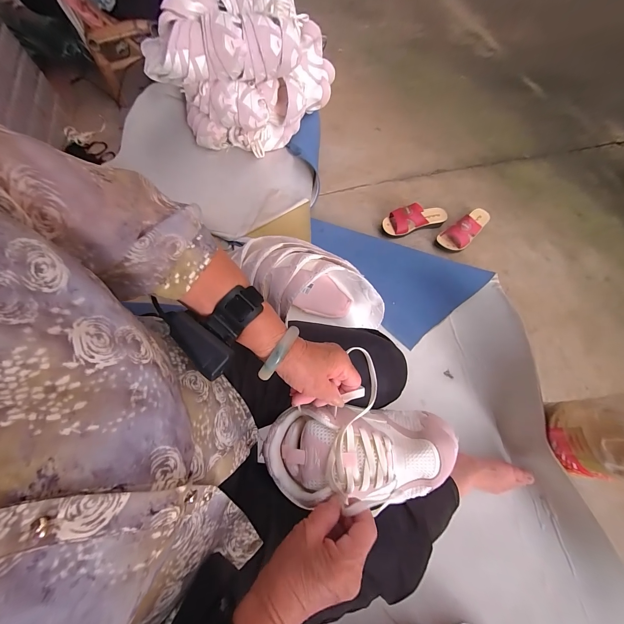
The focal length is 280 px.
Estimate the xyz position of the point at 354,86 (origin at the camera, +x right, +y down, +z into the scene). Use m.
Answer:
(0.193, -1.026, 1.273)

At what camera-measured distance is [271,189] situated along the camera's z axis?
39.54 inches

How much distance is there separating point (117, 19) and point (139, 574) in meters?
1.531

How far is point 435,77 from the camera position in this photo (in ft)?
4.411

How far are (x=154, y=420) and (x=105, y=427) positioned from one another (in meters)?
0.028

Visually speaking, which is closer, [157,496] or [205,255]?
[157,496]

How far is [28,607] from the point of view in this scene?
0.133 metres

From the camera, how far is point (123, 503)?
162mm

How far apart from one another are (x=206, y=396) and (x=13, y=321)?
0.583 feet

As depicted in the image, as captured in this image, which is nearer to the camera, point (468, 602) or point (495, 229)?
point (468, 602)

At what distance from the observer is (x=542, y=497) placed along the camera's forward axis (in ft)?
2.098

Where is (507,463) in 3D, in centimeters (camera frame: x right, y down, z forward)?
(44.1, 34.3, 63.1)

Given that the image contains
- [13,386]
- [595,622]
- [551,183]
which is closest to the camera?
[13,386]

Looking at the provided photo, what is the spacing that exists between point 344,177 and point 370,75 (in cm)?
68.0

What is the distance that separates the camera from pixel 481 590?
582 mm

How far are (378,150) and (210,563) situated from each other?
122.1 cm

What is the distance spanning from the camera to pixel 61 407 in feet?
0.508

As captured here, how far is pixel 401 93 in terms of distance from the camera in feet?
4.152

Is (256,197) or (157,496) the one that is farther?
(256,197)

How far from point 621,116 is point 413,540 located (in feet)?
6.370

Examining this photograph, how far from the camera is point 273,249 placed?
0.475m

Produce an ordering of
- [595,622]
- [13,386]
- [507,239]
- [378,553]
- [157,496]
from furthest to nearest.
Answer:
[507,239]
[595,622]
[378,553]
[157,496]
[13,386]

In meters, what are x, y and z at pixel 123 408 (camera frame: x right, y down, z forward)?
(-0.120, 0.062, 0.178)
